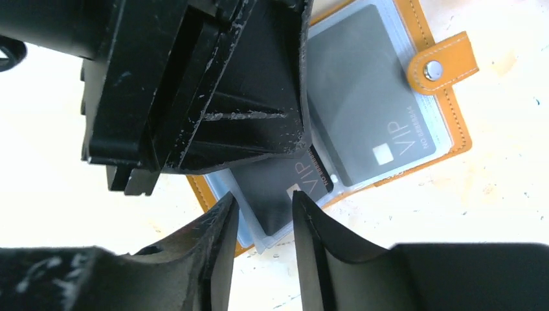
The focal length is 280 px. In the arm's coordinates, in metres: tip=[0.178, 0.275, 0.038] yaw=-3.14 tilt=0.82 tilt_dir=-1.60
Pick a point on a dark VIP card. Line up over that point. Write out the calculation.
Dark VIP card: pixel (285, 188)
Where the gripper would land: (266, 193)
Offset right in the picture ≈ 0.010 m
Offset up in the picture ≈ 0.003 m
Picture right, in the arm's axes = (cos(yaw), sin(yaw)) = (cos(-3.14), sin(-3.14)) = (-1.000, -0.002)
Picture up, in the arm's axes = (-sin(yaw), cos(yaw)) = (0.002, -1.000)
Move = offset right × picture right + offset up × picture up = 0.010 × (-1.000, -0.002) + 0.003 × (0.002, -1.000) = (-0.010, -0.003) m
Target = tip + move = (0.178, 0.275) + (-0.010, -0.003) = (0.168, 0.272) m
Length of the move = √((-0.010)² + (-0.003)²) = 0.010 m
Lined up before the move (within 0.02 m)? 0.010 < 0.02, so yes
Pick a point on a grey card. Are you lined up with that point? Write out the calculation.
Grey card: pixel (369, 97)
Where the gripper would land: (266, 193)
Offset right in the picture ≈ 0.054 m
Offset up in the picture ≈ 0.053 m
Picture right, in the arm's axes = (cos(yaw), sin(yaw)) = (cos(-3.14), sin(-3.14)) = (-1.000, -0.002)
Picture up, in the arm's axes = (-sin(yaw), cos(yaw)) = (0.002, -1.000)
Move = offset right × picture right + offset up × picture up = 0.054 × (-1.000, -0.002) + 0.053 × (0.002, -1.000) = (-0.054, -0.053) m
Target = tip + move = (0.178, 0.275) + (-0.054, -0.053) = (0.124, 0.222) m
Length of the move = √((-0.054)² + (-0.053)²) = 0.076 m
Lined up (within 0.02 m)? 0.076 ≥ 0.02, so no
